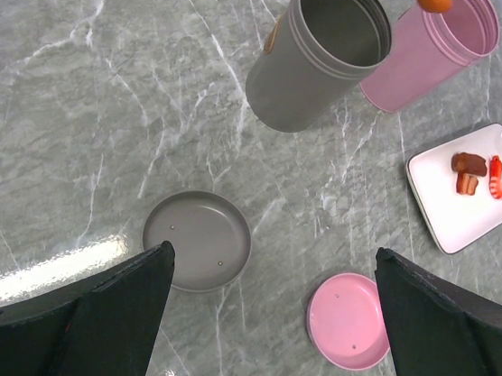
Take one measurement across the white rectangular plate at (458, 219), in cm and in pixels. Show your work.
Physical span ≈ 15.1 cm
Edges: (451, 141), (489, 230)
Span in pixels = √((489 - 451)² + (230 - 141)²) = 97 px
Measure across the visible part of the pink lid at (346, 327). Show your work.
Physical span ≈ 11.0 cm
Edges: (335, 276), (355, 369)
Span in pixels = √((355 - 335)² + (369 - 276)²) = 95 px
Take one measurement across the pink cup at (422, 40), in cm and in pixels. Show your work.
Physical span ≈ 9.7 cm
Edges: (405, 13), (446, 79)
Span in pixels = √((446 - 405)² + (79 - 13)²) = 78 px
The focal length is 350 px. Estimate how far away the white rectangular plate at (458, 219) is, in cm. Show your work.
Distance = focal length × physical span / span in pixels = 350 × 15.1 / 97 = 54.5 cm
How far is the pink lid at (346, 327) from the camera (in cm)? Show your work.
Distance = focal length × physical span / span in pixels = 350 × 11.0 / 95 = 40.5 cm
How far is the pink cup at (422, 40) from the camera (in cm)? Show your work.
Distance = focal length × physical span / span in pixels = 350 × 9.7 / 78 = 43.5 cm
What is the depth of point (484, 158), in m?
0.59
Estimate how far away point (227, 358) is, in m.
0.38
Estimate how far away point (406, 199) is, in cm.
52.6
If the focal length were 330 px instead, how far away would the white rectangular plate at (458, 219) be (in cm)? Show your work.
Distance = focal length × physical span / span in pixels = 330 × 15.1 / 97 = 51.4 cm
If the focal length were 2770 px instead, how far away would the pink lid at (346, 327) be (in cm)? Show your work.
Distance = focal length × physical span / span in pixels = 2770 × 11.0 / 95 = 320.7 cm
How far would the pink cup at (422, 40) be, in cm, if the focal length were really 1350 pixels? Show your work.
Distance = focal length × physical span / span in pixels = 1350 × 9.7 / 78 = 167.9 cm
